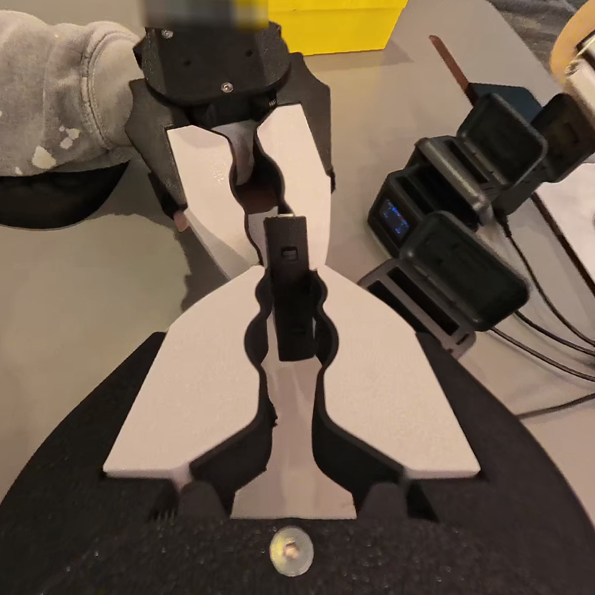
How much distance separates the camera from the point at (211, 231)? Round it. -> 16 centimeters
Is it the case that the battery at (288, 298) lies farther from the camera than the point at (72, 228)? Answer yes or no. -> no
Find the depth of the point at (588, 290). Round it. -> 34 centimeters
Going by depth from the camera, is the point at (547, 526) the nearer one relative to the point at (35, 377)? Answer yes or no. -> yes
